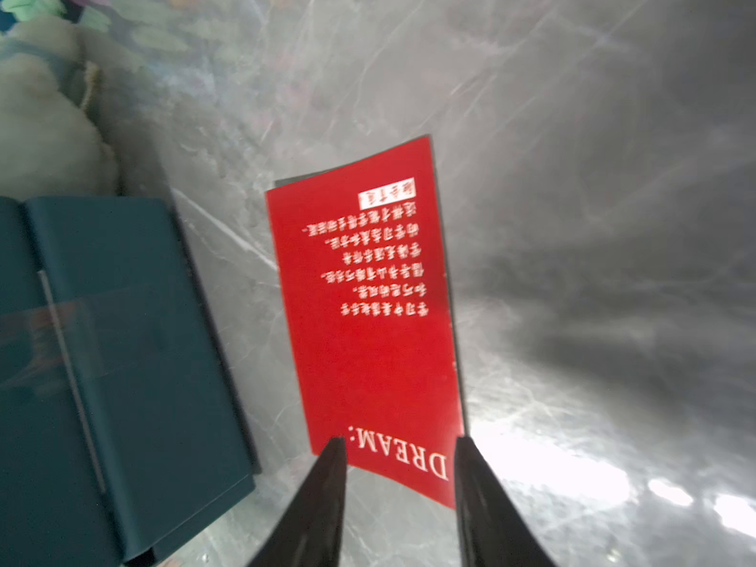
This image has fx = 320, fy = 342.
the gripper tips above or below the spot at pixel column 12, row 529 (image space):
above
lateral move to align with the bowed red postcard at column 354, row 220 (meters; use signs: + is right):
-0.015
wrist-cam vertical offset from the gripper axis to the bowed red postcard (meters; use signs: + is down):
-0.042
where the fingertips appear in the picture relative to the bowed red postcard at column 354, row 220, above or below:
below
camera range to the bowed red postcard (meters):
0.148
